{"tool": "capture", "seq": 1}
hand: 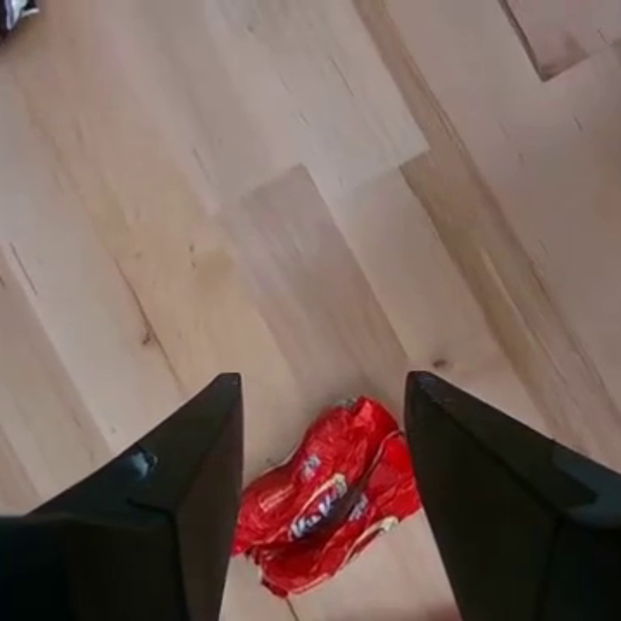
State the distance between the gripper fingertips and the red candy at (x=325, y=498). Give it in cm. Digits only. 12
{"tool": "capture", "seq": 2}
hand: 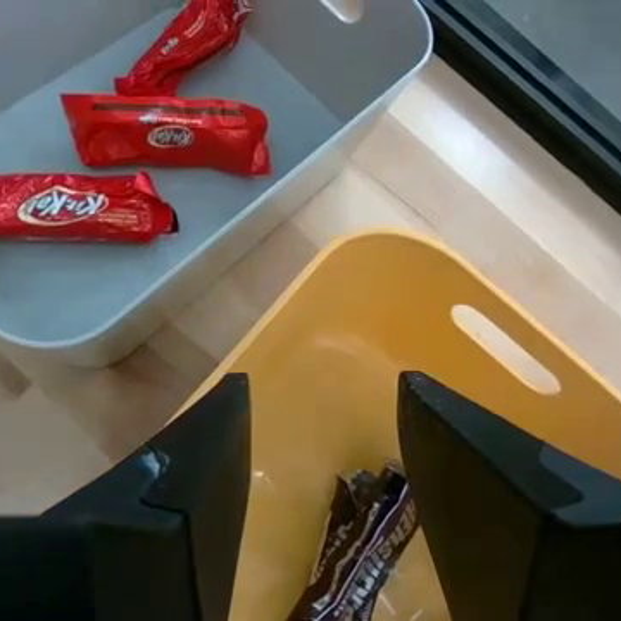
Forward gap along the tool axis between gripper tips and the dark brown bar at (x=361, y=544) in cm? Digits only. 7
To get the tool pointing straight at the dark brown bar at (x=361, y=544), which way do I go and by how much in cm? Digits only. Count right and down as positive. [2, 10]
